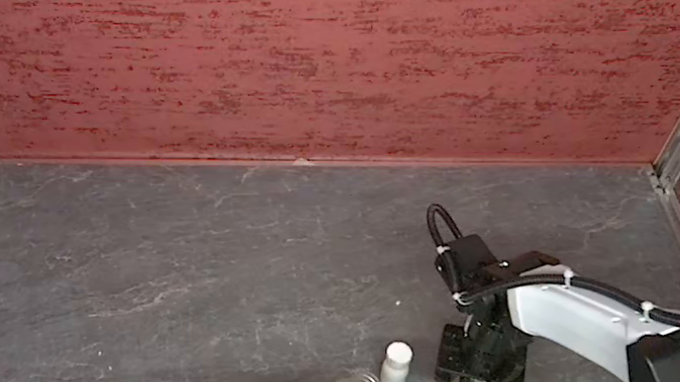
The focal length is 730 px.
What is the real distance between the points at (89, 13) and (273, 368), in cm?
56.9
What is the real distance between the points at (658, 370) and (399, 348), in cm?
43.9
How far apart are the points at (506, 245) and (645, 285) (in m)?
0.206
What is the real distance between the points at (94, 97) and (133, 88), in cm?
7.1
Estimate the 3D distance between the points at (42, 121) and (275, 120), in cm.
38.6
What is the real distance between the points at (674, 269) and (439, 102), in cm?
44.0
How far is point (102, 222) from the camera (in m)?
1.166
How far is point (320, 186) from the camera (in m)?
1.219
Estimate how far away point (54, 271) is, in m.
1.107
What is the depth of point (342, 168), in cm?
124.4
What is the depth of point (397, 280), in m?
1.090
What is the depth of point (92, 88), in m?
1.150
